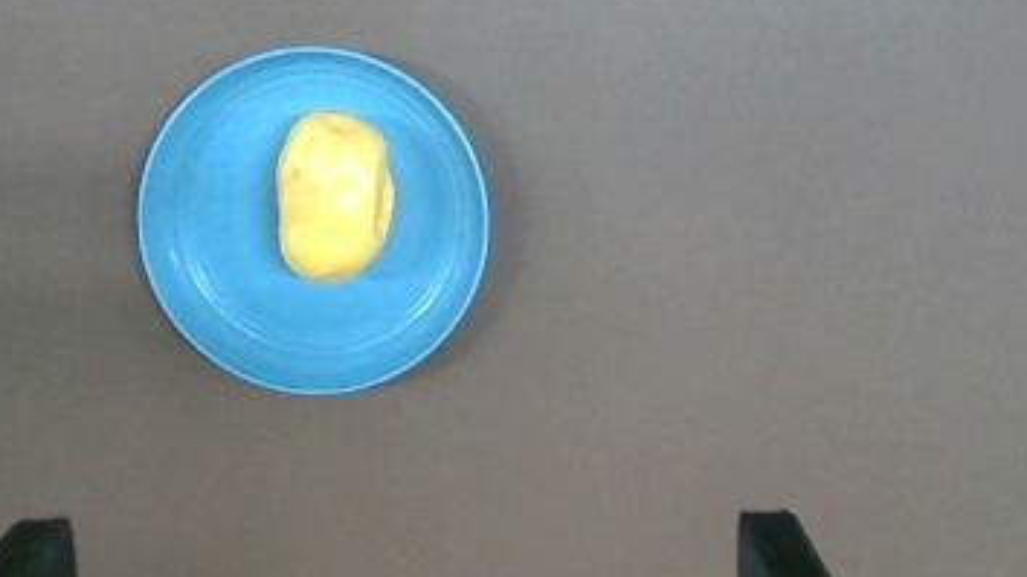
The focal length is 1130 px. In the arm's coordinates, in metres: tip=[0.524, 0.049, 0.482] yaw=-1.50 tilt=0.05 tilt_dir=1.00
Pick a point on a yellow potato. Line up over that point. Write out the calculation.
Yellow potato: at (337, 195)
Spot straight below the gripper: (488, 156)
Error right in the image: about -0.079 m
Error up in the image: about -0.014 m
Image right, in the arm's axes = (cos(yaw), sin(yaw)) = (cos(-1.50), sin(-1.50)) = (0.071, -0.997)
Image up, in the arm's axes = (-sin(yaw), cos(yaw)) = (0.997, 0.071)
Move = error right * image right + error up * image up = -0.079 * (0.071, -0.997) + (-0.014) * (0.997, 0.071) = (-0.020, 0.078) m
Target = tip + move = (0.524, 0.049) + (-0.020, 0.078) = (0.504, 0.127) m
Length of the move = sqrt((-0.020)^2 + 0.078^2) = 0.081 m
Lined up to begin with (within 0.02 m)? 0.081 >= 0.02, so no
